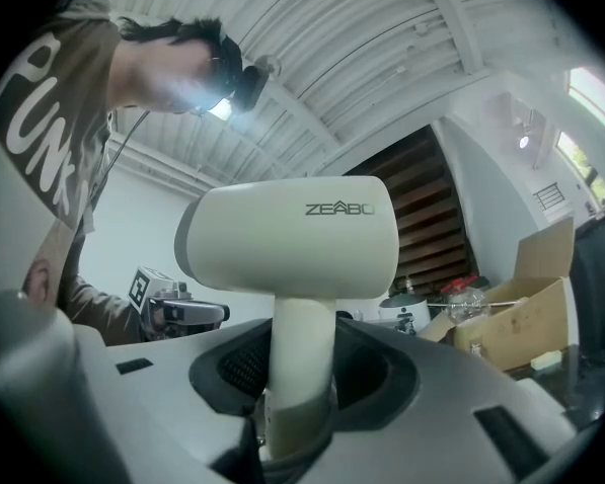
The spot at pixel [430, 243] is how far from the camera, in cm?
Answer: About 191.0 cm.
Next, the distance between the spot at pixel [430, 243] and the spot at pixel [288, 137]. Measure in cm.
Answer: About 244.2 cm.
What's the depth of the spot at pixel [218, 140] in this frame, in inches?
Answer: About 59.6 in.
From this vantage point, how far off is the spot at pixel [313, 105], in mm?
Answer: About 1227 mm.
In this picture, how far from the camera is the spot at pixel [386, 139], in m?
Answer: About 1.262 m.
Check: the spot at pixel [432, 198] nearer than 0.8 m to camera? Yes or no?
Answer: No.
